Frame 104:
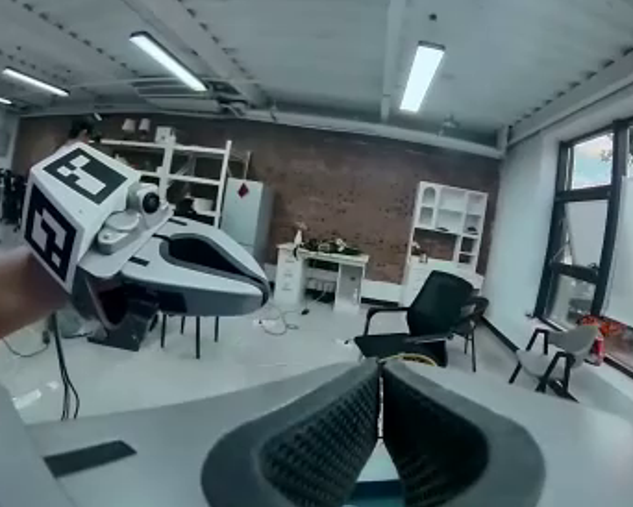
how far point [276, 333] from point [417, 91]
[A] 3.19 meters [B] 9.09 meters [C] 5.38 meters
[A]
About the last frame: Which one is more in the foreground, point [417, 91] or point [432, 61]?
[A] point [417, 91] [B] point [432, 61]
[B]
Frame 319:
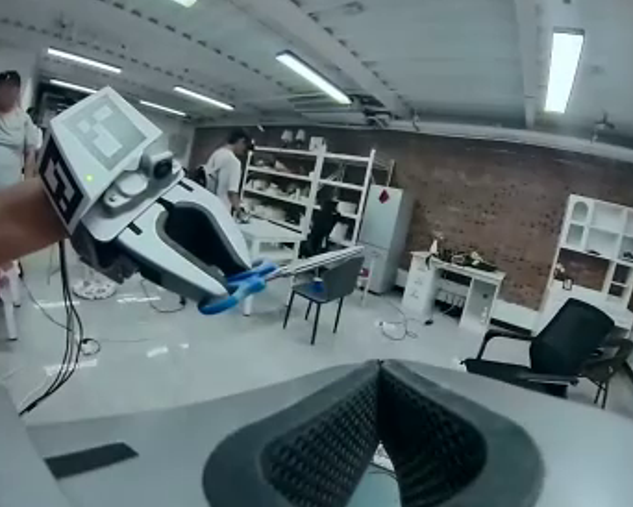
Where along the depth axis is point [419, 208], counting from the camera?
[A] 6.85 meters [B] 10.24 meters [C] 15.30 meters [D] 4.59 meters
[D]
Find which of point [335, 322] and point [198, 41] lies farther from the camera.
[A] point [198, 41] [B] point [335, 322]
[A]
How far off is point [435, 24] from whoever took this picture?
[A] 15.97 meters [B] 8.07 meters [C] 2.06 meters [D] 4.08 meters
[C]
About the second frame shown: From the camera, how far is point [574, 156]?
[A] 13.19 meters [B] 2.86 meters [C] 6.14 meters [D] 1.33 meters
[B]
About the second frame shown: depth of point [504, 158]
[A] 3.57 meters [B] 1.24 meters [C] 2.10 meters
[A]
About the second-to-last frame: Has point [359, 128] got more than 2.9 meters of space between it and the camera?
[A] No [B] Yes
[B]
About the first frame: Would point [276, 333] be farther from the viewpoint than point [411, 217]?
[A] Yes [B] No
[B]
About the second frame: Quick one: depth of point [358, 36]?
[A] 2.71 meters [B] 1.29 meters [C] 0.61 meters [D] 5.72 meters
[A]
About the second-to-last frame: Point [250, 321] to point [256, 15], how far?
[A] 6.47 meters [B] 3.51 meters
[B]
